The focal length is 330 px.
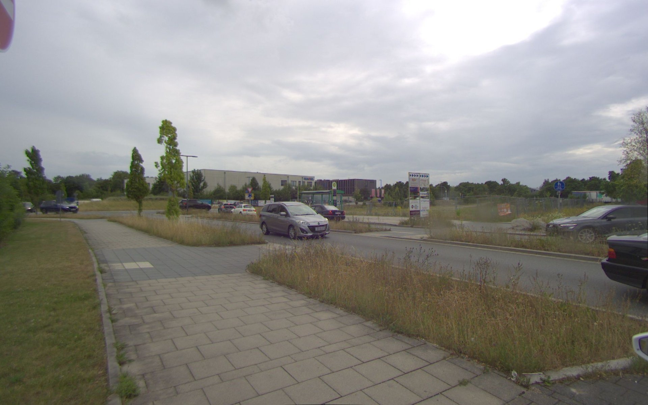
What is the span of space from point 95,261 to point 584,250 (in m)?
10.2

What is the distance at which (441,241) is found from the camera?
39.9 feet

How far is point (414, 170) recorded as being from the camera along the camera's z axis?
2281 cm

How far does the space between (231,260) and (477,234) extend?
8404mm

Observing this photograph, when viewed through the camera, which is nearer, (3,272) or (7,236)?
(3,272)

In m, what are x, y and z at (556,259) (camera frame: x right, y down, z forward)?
(5.92, 1.34, 8.56)

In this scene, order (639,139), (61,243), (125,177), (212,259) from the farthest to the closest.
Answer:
(125,177) → (639,139) → (61,243) → (212,259)

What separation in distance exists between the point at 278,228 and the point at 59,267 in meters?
9.21

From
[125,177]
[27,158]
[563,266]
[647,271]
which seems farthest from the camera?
[27,158]

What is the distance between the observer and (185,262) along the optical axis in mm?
8504

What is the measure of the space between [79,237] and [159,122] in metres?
8.23

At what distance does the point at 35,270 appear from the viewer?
21.6 feet

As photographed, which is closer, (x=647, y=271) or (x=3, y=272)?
(x=647, y=271)

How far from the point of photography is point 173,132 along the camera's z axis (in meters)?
19.0

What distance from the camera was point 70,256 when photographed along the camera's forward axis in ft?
27.6

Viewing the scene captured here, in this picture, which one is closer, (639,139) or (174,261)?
(174,261)

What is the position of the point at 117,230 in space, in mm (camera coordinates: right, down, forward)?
(-10804, 1279, 17204)

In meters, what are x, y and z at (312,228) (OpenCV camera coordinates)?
(-0.66, 1.03, 15.00)

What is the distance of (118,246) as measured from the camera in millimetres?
10877

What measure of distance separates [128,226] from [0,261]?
13.5 metres

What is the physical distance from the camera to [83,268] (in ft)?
22.6

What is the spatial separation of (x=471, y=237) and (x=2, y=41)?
12.4m

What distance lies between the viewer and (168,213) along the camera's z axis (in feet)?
61.4
